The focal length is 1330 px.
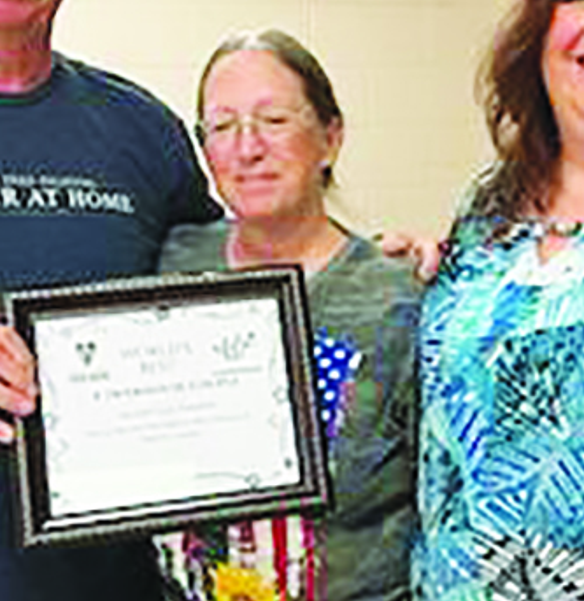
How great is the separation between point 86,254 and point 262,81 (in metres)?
0.28

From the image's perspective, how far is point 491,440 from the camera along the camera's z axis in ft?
4.03

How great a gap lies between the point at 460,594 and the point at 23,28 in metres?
0.75

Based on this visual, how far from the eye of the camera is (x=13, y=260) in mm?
1410

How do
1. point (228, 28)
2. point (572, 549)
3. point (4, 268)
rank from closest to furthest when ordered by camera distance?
point (572, 549)
point (4, 268)
point (228, 28)

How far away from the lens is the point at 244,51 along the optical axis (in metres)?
1.52

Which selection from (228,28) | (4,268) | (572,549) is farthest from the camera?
(228,28)

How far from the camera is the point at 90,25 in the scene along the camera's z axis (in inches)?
161

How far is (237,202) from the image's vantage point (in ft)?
4.95

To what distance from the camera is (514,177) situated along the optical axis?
137 cm

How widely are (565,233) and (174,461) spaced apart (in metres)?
0.45

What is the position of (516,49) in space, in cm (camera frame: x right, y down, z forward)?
(23, -26, 136)

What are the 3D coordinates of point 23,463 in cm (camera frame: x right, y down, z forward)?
(-26, 16, 131)

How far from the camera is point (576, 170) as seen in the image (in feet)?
4.26

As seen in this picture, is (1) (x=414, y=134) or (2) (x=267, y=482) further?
(1) (x=414, y=134)

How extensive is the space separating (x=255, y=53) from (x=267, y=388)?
397mm

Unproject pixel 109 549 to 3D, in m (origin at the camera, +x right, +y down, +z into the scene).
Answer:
(-0.20, 0.28, 1.49)

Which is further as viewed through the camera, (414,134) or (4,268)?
(414,134)

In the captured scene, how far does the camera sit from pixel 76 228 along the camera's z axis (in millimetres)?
1442

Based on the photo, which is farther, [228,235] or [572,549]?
[228,235]

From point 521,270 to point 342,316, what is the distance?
27 centimetres

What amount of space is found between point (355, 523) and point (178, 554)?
200 mm

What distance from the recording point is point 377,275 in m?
1.51
